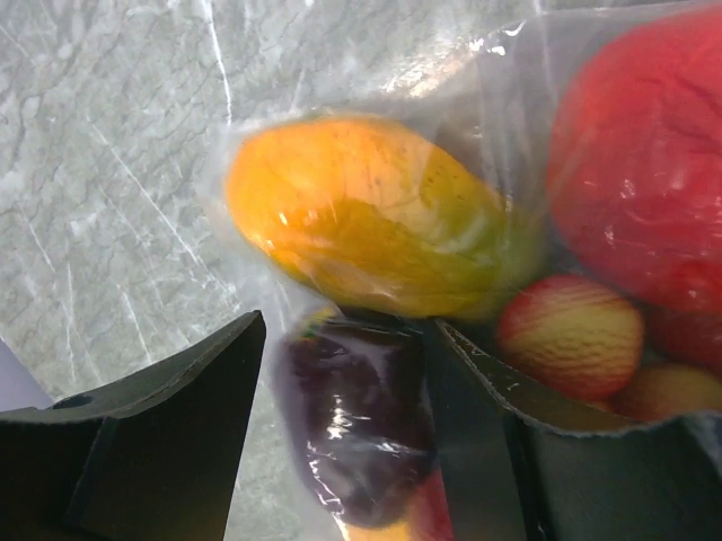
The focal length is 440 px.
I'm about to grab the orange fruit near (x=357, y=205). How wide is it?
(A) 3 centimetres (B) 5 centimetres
(B) 5 centimetres
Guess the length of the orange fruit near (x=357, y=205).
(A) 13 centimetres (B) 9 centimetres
(B) 9 centimetres
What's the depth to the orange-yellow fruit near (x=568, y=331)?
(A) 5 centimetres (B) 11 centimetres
(B) 11 centimetres
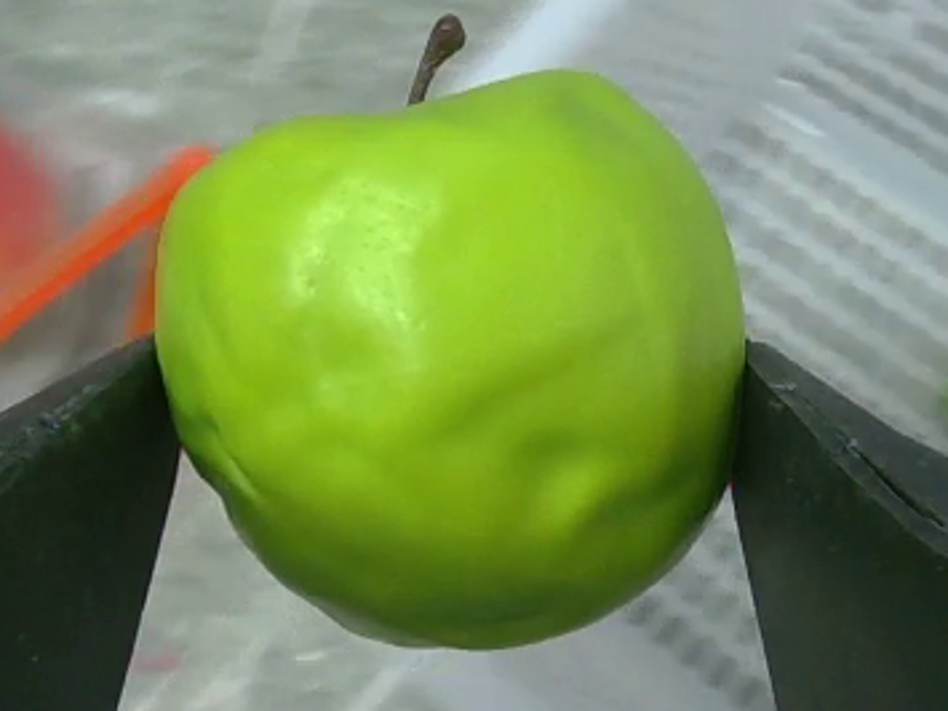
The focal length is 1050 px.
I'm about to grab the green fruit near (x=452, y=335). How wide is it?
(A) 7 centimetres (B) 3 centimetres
(A) 7 centimetres
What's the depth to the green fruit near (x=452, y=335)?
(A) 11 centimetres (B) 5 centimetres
(A) 11 centimetres
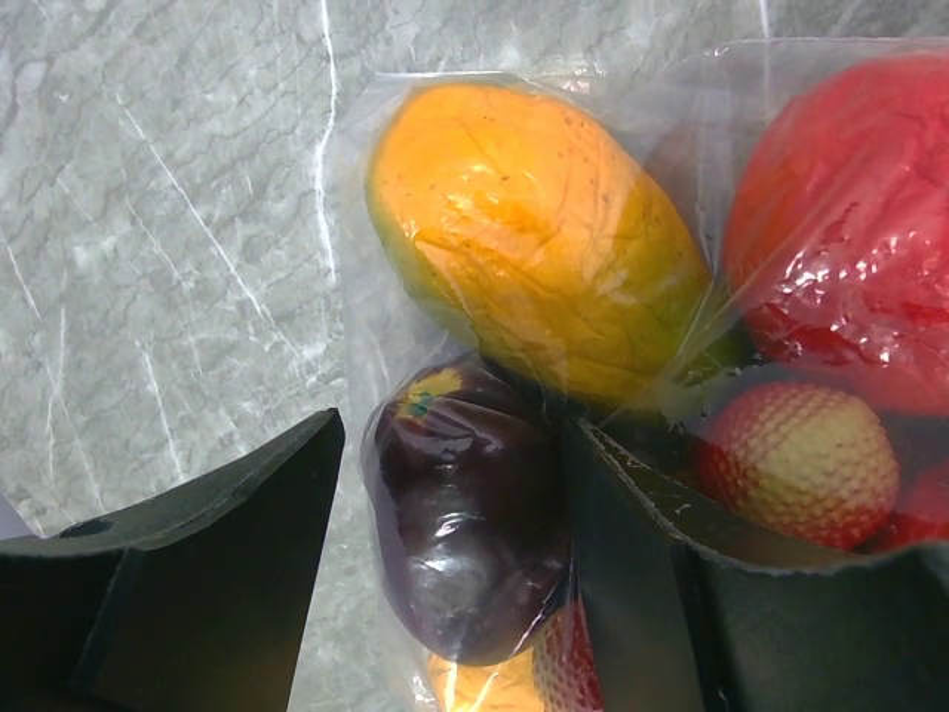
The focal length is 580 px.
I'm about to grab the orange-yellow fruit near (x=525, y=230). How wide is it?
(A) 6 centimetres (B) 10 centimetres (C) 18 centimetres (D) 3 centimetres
(A) 6 centimetres
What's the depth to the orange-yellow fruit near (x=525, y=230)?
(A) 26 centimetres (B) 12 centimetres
(B) 12 centimetres
